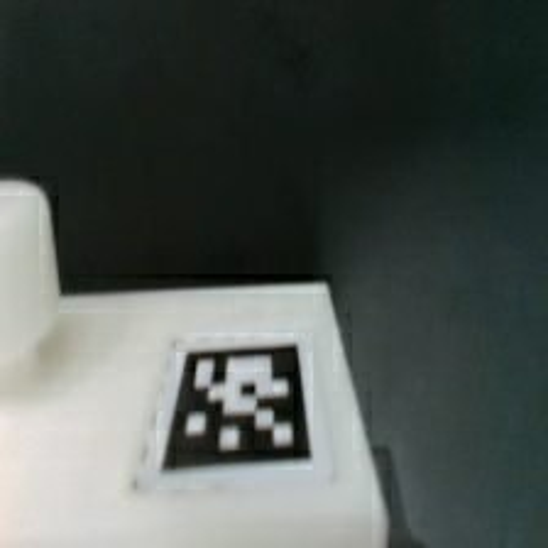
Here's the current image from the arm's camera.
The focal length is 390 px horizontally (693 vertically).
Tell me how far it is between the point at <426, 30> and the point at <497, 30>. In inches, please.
0.7 inches.
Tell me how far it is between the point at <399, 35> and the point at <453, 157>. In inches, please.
0.9 inches.
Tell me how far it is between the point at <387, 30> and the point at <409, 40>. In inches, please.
0.2 inches.
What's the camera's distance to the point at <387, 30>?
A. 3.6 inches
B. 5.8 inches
A
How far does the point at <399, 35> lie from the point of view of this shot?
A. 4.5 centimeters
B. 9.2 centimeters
B
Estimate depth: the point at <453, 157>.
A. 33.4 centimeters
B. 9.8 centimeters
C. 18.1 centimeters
B
